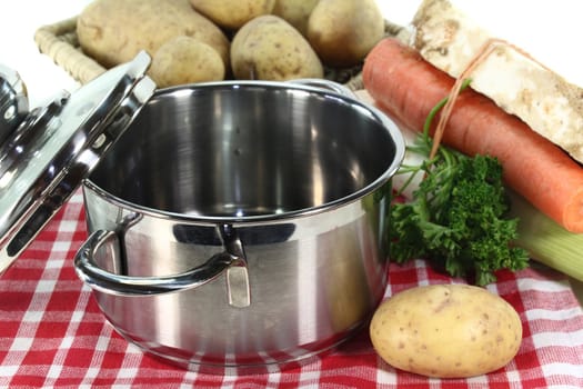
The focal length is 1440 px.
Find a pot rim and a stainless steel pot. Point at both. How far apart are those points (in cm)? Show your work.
Pot rim: pixel (283, 213), depth ~ 70.0 cm
Stainless steel pot: pixel (242, 223), depth ~ 69.6 cm
Difference in the image plane ~ 2.0 cm
Depth difference = 70.0 - 69.6 = 0.4 cm
Straight-line distance = sqrt(difference in the image plane**2 + depth difference**2) = sqrt(2.0**2 + 0.4**2) = 2.0 cm
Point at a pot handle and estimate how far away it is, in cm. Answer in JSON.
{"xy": [163, 281], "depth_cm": 68.3}
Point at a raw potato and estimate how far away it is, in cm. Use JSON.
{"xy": [446, 331], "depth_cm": 74.3}
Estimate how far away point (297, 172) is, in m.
0.889
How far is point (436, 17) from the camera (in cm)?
95.3
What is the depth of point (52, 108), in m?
0.710
